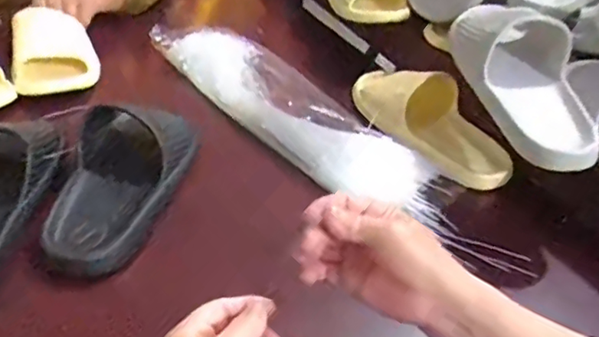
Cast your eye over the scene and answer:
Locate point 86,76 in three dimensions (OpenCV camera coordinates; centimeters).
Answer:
(-28.3, -12.1, 79.0)

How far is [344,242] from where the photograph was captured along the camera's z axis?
44.1cm

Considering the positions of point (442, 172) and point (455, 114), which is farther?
point (455, 114)

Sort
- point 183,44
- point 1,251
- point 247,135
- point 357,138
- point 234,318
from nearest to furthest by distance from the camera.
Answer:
point 234,318 < point 1,251 < point 357,138 < point 247,135 < point 183,44

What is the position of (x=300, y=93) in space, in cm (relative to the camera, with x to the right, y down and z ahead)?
(0.2, -10.0, 79.6)

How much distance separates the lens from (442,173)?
26.90 inches

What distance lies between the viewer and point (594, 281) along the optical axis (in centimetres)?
60.3

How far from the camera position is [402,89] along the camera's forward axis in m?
0.746

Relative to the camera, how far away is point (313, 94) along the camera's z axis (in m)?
0.803

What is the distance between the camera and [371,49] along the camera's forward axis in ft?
3.161

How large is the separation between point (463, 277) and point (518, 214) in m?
0.243

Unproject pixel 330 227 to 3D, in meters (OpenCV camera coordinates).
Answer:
(0.023, 0.043, 0.440)

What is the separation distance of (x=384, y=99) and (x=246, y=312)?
0.412m

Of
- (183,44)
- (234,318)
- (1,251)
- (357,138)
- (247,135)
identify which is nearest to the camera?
(234,318)

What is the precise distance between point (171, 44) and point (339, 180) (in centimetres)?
34.9

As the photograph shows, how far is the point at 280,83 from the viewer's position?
0.815 metres

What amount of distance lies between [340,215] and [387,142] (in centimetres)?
26.2

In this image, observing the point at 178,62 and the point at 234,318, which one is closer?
the point at 234,318

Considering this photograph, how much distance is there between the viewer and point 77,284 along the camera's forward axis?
1.813ft

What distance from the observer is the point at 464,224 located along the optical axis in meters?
0.696

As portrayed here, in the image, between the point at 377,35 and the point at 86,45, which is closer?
the point at 86,45

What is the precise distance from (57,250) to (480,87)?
46.5 cm

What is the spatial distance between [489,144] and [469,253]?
19.4 cm
